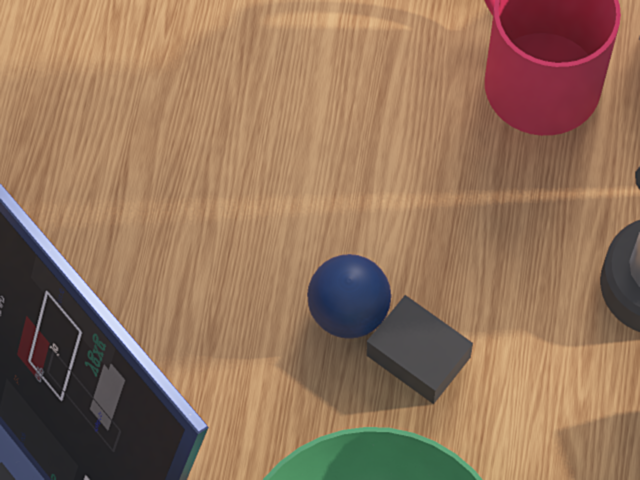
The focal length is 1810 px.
1. does the block near <419, 349> sit closer to the lens than pixel <124, 375> does
Return a boolean.
false
2. Estimate the distance from the camera to the ball near <349, 296>. (in feet) A rough figure will do.
4
3. how far away is pixel <78, 194> from the camera in this shot
(in feet) A rough figure will do.
4
4. distance camera pixel <414, 467>
(in feet) A rough figure will do.
4
